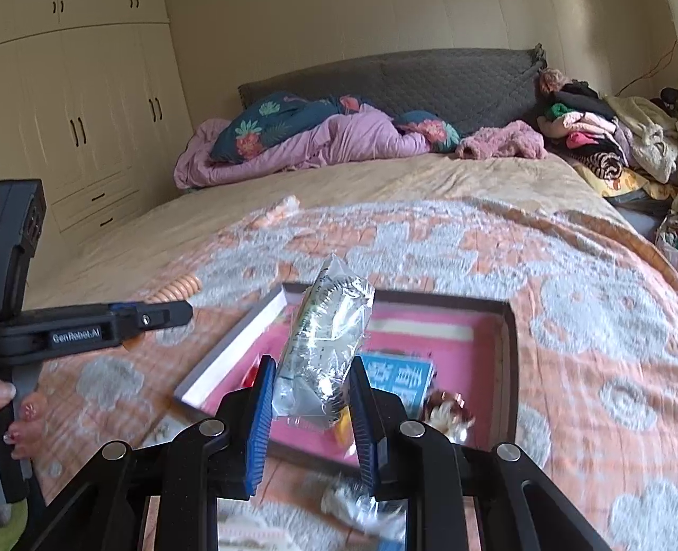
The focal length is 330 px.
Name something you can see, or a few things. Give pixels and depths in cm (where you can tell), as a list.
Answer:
- clear crinkled plastic bag (324,341)
- white clip (261,542): 17.6 cm
- tan sheet (367,187)

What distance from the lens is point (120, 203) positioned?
2001 millimetres

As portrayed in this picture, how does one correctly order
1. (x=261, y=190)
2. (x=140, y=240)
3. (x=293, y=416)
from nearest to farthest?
(x=293, y=416), (x=140, y=240), (x=261, y=190)

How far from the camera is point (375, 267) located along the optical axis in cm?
51.9

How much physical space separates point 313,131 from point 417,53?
99.4 centimetres

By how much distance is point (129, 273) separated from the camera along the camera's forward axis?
2.282ft

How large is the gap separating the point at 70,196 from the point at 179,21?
1910 mm

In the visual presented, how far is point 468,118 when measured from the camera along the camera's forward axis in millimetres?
1649

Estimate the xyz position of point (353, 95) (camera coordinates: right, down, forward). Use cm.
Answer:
(10.9, -114.2, 184.1)

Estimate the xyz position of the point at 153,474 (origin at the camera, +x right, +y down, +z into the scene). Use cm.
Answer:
(-4.3, 4.7, 5.7)

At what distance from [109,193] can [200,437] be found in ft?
8.340

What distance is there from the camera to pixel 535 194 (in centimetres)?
76.1

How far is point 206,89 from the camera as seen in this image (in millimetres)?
2329

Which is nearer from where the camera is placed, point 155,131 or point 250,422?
point 250,422

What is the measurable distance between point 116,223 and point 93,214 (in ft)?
0.690

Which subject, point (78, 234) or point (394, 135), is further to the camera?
point (78, 234)

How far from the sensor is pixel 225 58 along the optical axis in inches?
84.29

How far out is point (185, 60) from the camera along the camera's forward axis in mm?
2224
